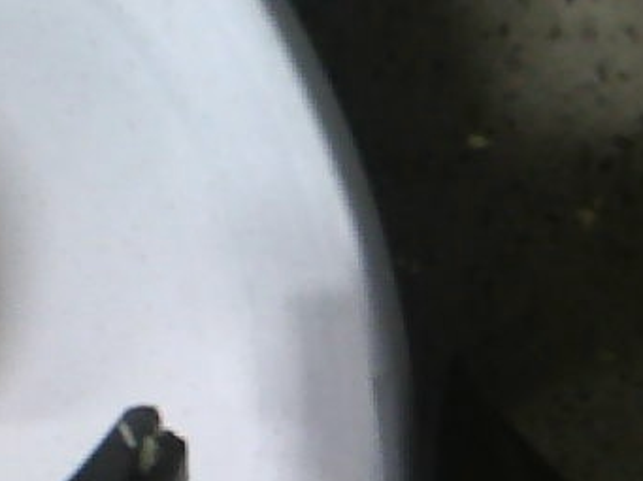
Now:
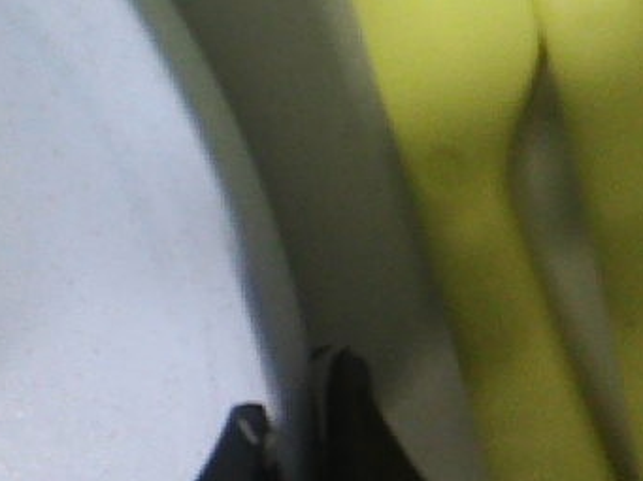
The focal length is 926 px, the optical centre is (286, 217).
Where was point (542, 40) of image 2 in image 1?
out of view
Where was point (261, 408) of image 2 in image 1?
on the gripper
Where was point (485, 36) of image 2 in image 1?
out of view
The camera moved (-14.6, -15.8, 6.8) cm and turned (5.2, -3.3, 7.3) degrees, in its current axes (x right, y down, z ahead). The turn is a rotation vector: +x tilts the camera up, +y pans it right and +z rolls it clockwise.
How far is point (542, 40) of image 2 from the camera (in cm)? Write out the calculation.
Same point in image 1: out of view, so can't triangulate
Depth ≈ 10.2 cm
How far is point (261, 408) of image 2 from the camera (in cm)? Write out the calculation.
Same point in image 1: it moves with the camera, so can't triangulate
Depth ≈ 11.0 cm
